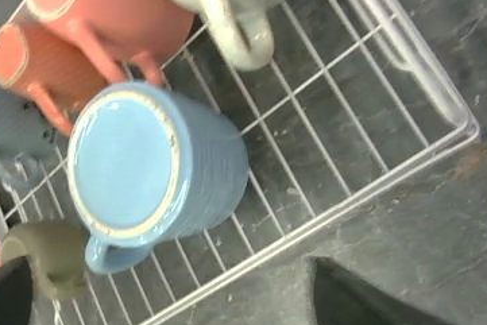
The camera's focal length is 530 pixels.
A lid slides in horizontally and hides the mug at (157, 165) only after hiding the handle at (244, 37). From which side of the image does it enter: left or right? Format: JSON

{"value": "right"}

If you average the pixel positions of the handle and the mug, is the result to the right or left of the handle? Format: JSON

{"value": "left"}

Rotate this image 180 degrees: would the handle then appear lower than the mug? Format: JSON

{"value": "yes"}

